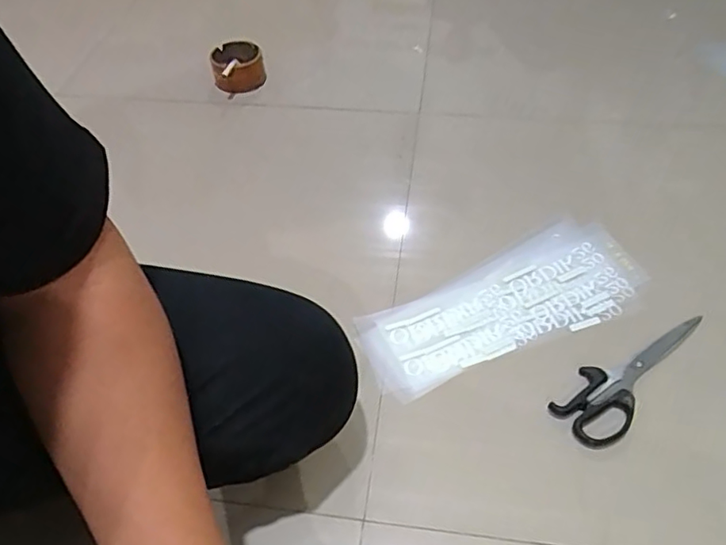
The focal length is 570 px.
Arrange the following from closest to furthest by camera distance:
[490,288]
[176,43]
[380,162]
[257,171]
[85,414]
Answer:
[85,414]
[490,288]
[380,162]
[257,171]
[176,43]

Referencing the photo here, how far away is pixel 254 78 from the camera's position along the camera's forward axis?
0.901 metres

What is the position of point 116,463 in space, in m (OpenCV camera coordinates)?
(-0.139, 0.107, 0.319)

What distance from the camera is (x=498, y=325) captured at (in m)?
0.603

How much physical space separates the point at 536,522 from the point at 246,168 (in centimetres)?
67.3

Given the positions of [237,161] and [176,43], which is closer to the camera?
[237,161]

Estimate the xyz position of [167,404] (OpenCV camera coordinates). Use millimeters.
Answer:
(-118, 80, 345)

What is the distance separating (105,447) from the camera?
31.9cm

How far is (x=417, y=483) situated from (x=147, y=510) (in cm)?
25.3

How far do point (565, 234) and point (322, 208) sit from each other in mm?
369

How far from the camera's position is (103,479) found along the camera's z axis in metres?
0.321

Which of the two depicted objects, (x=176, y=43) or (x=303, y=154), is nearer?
(x=303, y=154)

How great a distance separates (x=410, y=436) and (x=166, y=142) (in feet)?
2.256

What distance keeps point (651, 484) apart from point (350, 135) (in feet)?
1.973

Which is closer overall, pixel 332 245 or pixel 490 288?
pixel 490 288

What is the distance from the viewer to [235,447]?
39.8 cm

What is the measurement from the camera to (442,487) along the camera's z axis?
1.628ft

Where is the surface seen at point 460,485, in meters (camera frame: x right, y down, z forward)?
(0.085, 0.186, 0.496)

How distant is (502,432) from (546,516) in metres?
0.078

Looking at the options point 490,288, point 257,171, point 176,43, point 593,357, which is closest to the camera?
point 593,357

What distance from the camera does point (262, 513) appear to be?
0.485 m

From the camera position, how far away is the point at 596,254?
649 millimetres

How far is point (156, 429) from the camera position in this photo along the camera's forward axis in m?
0.332
